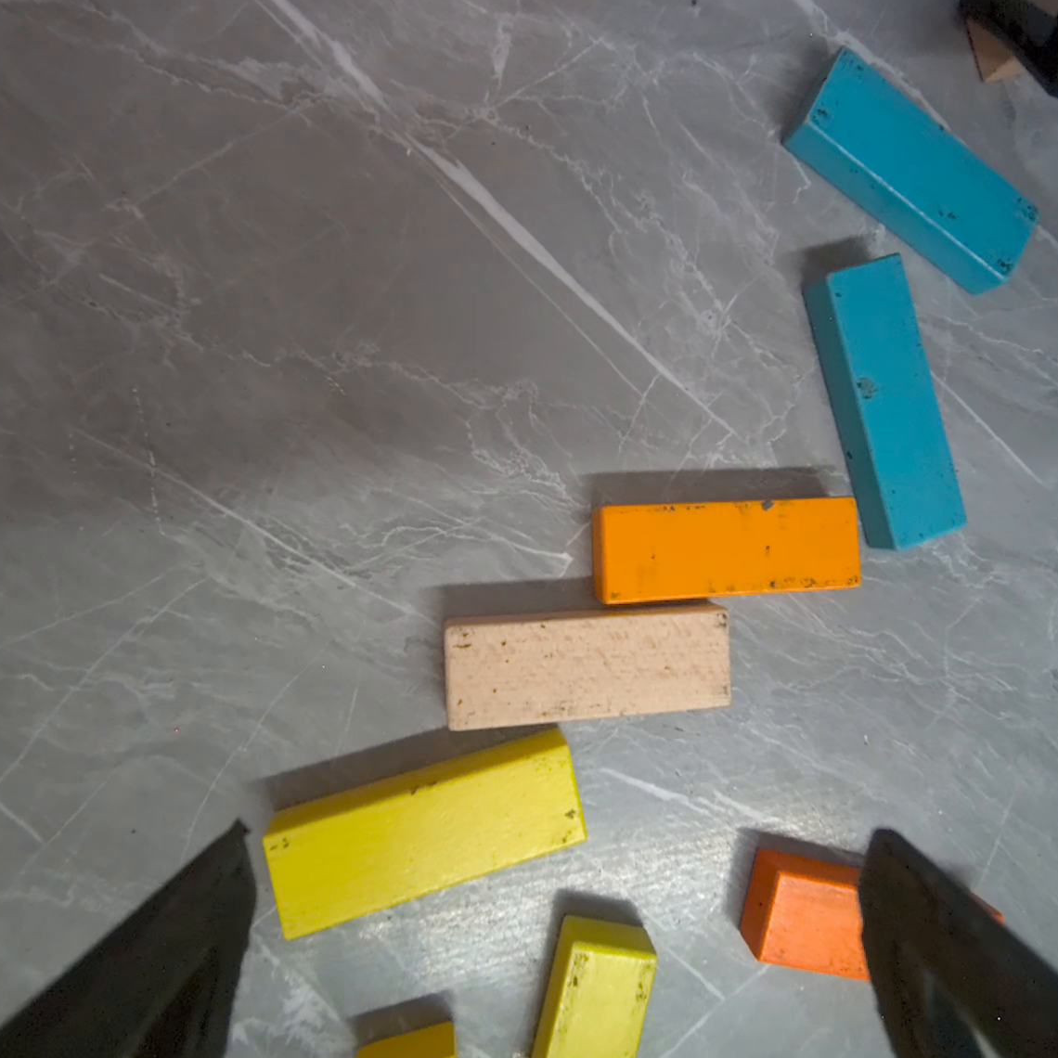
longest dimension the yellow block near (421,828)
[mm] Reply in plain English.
Measured along its longest side, the yellow block near (421,828) is about 87 mm.
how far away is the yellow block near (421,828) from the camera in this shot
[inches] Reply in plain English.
From the lens, the yellow block near (421,828) is about 7.0 in away.
